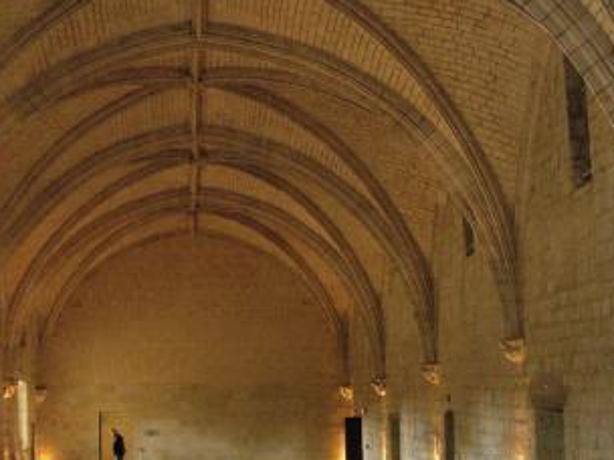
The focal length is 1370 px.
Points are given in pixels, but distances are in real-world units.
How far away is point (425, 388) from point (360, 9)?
28.6 ft

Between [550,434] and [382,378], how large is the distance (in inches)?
415

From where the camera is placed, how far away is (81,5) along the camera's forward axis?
47.1 feet

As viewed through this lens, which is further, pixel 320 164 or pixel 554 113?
pixel 320 164

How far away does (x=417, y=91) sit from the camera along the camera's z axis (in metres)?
15.8

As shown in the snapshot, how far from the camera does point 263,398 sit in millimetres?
31008

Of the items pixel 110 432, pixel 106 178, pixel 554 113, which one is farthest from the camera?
pixel 110 432

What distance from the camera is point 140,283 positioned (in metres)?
31.0

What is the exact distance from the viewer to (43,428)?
30616 millimetres

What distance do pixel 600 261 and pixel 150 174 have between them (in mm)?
12076

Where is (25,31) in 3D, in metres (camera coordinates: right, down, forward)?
(-3.03, -2.14, 14.65)

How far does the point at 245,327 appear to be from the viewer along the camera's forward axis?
102ft

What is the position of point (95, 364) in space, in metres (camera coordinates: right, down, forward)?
(-4.78, 3.04, 30.79)

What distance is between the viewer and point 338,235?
24816mm

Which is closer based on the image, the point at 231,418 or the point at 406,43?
the point at 406,43

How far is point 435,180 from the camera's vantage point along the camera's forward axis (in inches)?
768

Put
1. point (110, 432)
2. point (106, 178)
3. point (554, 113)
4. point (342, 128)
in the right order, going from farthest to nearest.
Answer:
point (110, 432) → point (106, 178) → point (342, 128) → point (554, 113)

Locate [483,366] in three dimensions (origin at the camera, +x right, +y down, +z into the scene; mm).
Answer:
(2254, 1745, 17670)

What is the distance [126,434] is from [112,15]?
16926 millimetres

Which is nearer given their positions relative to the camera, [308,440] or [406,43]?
[406,43]

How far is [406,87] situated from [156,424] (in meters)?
16.8

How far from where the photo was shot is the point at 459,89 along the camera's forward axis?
50.2 feet

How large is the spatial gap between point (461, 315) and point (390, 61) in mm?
4783
